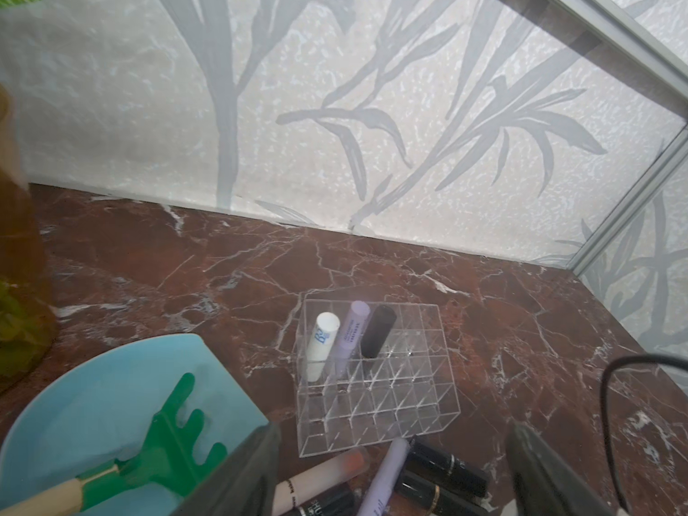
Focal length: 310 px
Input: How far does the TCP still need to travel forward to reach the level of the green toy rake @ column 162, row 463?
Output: 65 mm
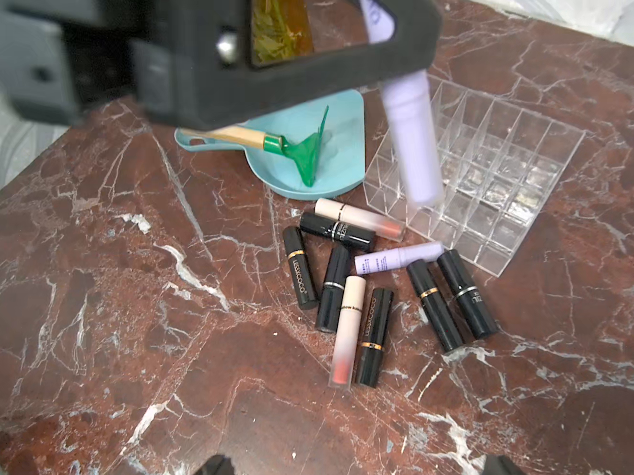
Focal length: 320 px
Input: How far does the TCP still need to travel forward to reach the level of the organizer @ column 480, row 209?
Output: 240 mm
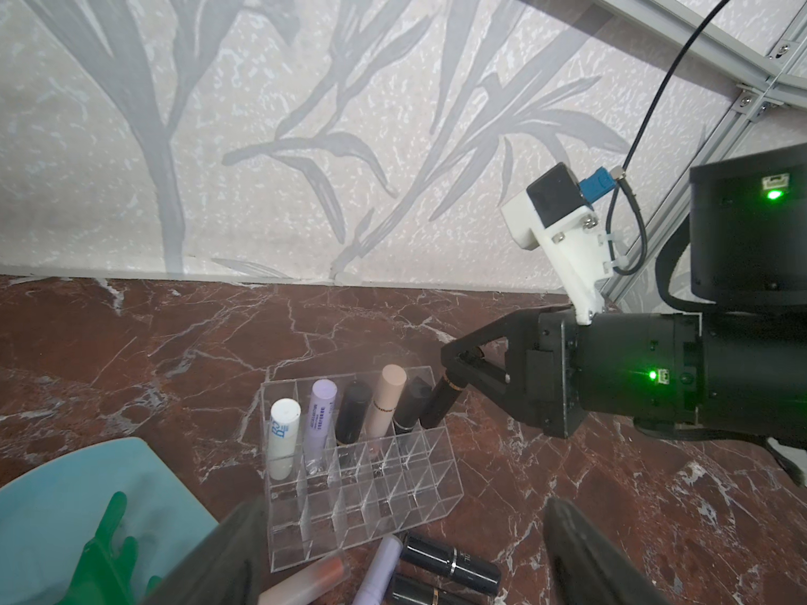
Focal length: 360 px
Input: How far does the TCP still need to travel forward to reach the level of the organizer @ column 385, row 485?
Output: 148 mm
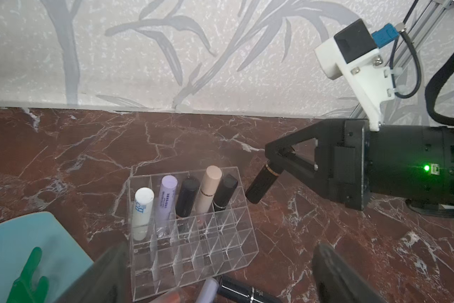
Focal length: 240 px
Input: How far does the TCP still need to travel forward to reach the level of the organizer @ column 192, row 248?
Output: 138 mm
